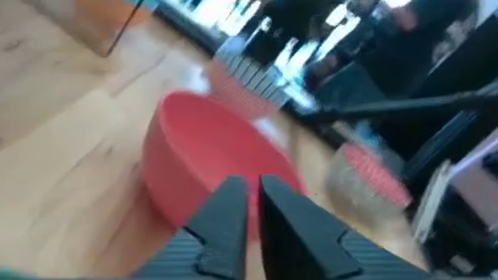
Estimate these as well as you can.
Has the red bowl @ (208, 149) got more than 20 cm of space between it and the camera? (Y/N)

Y

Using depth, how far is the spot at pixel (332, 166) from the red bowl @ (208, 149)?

26.9 cm

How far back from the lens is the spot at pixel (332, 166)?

63.5 cm

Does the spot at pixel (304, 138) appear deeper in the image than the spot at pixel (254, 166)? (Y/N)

Y

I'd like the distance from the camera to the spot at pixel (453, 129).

78.4 cm

